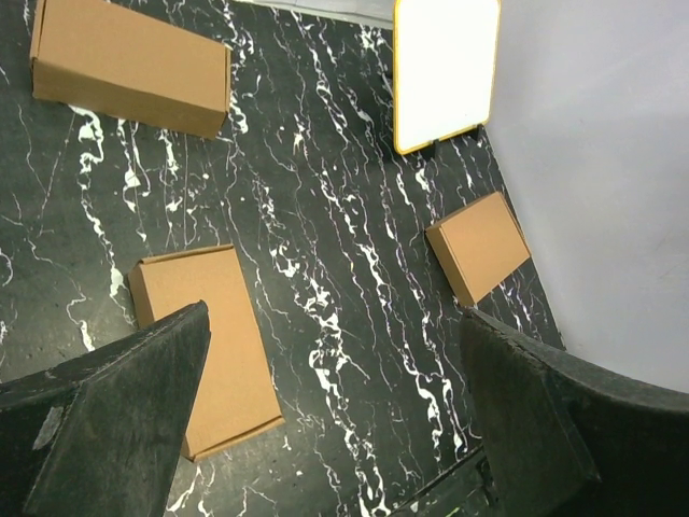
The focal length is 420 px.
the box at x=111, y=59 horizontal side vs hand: Left.
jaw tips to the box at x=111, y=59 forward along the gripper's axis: 0.329 metres.
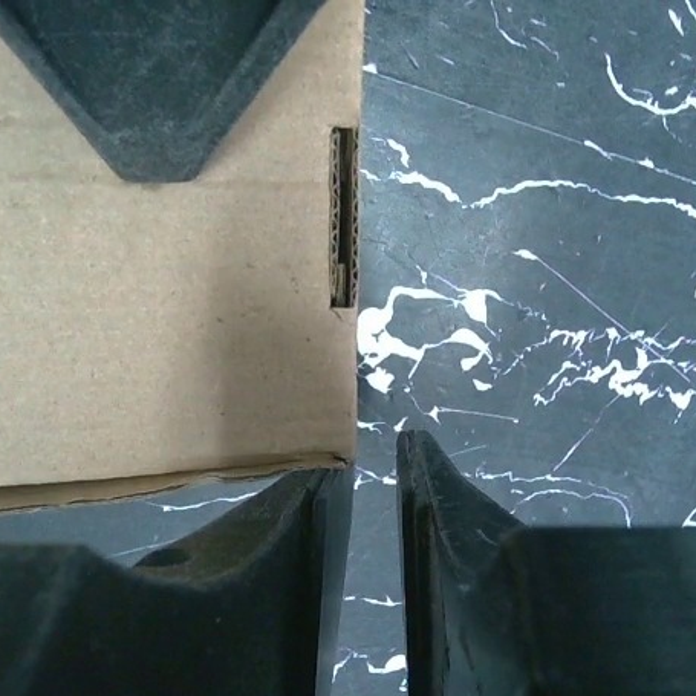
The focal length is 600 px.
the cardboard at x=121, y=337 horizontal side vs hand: Left.
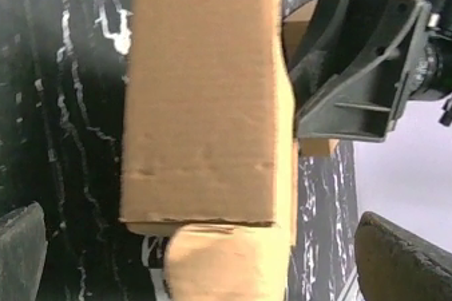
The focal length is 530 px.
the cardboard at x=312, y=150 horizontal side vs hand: Right.
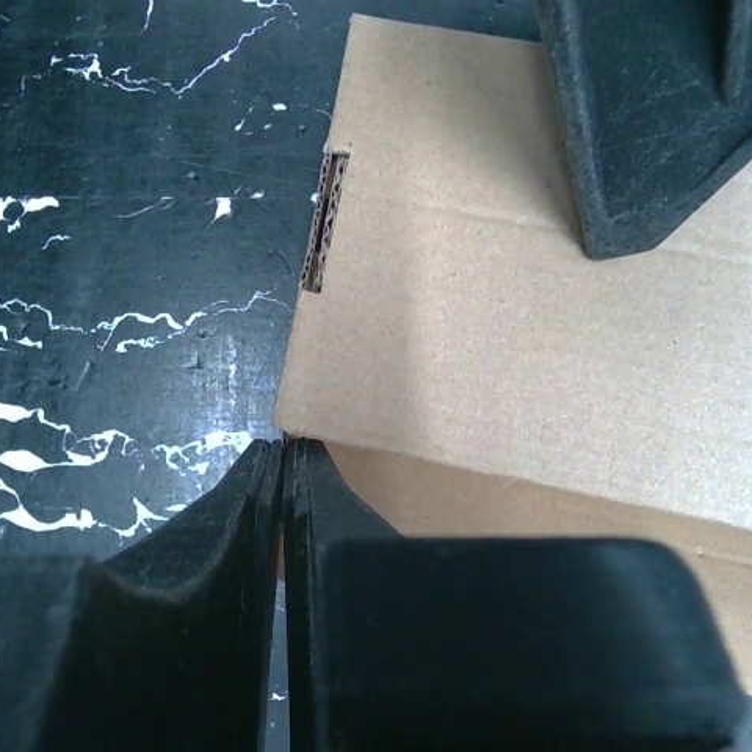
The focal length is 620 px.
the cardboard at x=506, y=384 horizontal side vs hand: Right.
